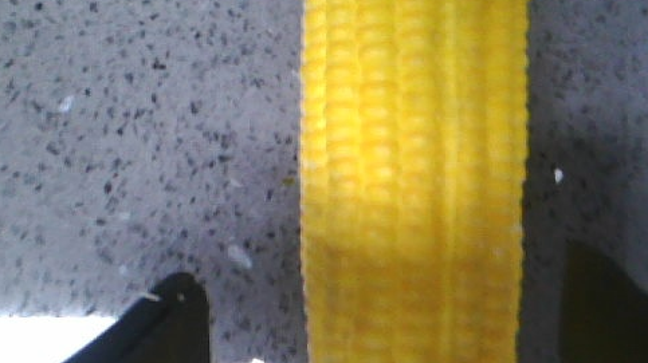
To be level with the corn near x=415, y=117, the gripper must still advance 1in.
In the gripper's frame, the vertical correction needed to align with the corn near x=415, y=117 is 1in up.
